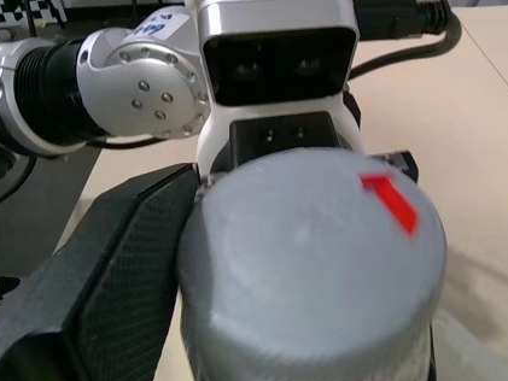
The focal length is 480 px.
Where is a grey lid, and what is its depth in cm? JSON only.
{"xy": [304, 280], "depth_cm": 7.4}
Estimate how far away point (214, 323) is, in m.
0.072
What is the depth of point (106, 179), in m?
0.377
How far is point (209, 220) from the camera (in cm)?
8.7
